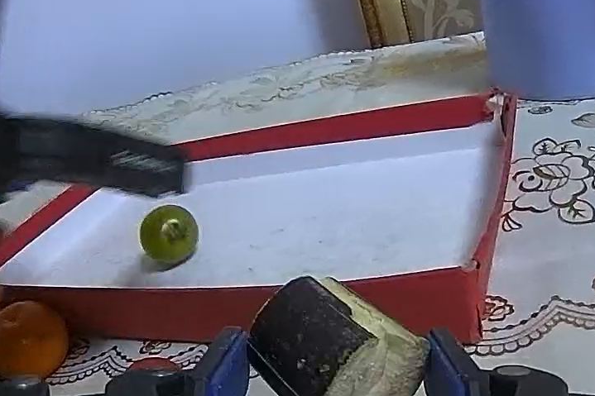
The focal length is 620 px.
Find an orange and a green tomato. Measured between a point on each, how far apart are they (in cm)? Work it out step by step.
Orange: at (27, 335), depth ~ 27.5 cm
Green tomato: at (170, 234), depth ~ 32.8 cm
Difference in the image plane ~ 7.9 cm
Depth difference = 32.8 - 27.5 = 5.3 cm
Total distance = sqrt(difference in the image plane**2 + depth difference**2) = sqrt(7.9**2 + 5.3**2) = 9.5 cm
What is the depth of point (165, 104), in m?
0.787
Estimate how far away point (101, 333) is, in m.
0.299
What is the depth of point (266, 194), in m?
0.414
